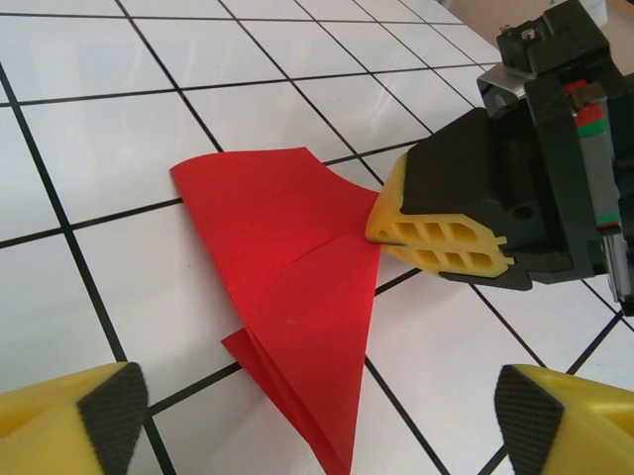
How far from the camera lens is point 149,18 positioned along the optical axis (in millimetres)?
330

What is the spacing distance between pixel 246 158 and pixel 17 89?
0.144 m

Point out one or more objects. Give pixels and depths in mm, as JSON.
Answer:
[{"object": "white tiled table", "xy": [89, 168], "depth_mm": 218}]

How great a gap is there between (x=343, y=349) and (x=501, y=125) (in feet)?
0.376

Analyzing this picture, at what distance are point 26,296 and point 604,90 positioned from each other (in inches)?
8.65

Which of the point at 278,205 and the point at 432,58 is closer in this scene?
the point at 278,205

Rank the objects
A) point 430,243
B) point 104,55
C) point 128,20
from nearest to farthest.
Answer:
1. point 430,243
2. point 104,55
3. point 128,20

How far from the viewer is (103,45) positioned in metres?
0.289

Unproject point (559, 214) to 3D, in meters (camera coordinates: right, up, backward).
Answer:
(0.074, 0.008, -0.117)

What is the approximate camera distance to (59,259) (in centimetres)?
18.1

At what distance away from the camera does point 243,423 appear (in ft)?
0.535

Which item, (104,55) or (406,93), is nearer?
(104,55)

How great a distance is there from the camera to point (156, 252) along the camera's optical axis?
0.199 metres

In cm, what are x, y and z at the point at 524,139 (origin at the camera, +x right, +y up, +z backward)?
(7.7, 3.7, -14.2)

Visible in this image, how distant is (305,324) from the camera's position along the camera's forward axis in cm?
17.6

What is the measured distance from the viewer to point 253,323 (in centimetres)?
17.7

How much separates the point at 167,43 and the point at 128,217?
18.6 cm

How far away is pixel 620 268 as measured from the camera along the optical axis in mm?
135
